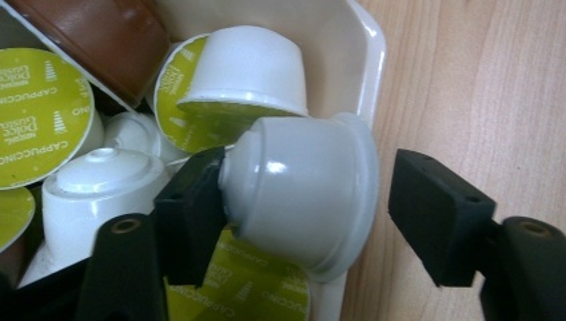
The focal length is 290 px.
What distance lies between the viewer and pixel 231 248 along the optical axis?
0.091 metres

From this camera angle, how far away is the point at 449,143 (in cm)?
13.7

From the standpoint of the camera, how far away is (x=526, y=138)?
130mm

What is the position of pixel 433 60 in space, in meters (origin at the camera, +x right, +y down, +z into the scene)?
(0.075, -0.050, 0.144)

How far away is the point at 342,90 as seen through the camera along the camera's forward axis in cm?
10.6

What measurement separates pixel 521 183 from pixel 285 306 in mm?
119

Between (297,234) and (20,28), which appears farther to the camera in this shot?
(20,28)

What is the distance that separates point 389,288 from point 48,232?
5.38 inches

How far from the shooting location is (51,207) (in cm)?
9.0

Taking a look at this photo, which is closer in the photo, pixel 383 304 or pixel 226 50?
pixel 226 50

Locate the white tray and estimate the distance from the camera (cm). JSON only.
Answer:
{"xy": [363, 74], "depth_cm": 9.6}

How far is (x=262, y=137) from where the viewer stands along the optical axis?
0.241ft

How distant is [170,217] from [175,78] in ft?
0.211

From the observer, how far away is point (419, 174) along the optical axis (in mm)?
82

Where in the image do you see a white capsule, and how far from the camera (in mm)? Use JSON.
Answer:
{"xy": [301, 194], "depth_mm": 68}

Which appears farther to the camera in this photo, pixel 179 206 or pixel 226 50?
pixel 226 50

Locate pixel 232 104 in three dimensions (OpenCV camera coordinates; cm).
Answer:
(-1.6, -1.8, 9.3)

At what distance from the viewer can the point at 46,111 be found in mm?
103

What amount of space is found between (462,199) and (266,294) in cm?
6.0
